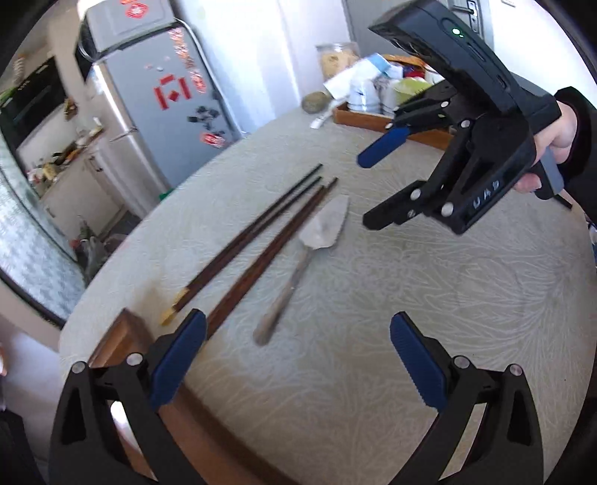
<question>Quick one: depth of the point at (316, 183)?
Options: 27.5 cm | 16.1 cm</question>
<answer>27.5 cm</answer>
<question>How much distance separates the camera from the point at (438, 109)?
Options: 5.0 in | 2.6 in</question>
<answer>5.0 in</answer>
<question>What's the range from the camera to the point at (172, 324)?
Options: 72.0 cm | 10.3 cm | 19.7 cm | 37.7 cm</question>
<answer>19.7 cm</answer>
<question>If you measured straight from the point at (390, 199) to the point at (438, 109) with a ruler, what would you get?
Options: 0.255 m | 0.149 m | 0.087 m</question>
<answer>0.087 m</answer>
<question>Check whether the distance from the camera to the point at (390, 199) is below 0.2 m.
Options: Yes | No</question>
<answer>Yes</answer>
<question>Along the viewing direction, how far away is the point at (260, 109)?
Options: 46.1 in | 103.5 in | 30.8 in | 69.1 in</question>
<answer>30.8 in</answer>
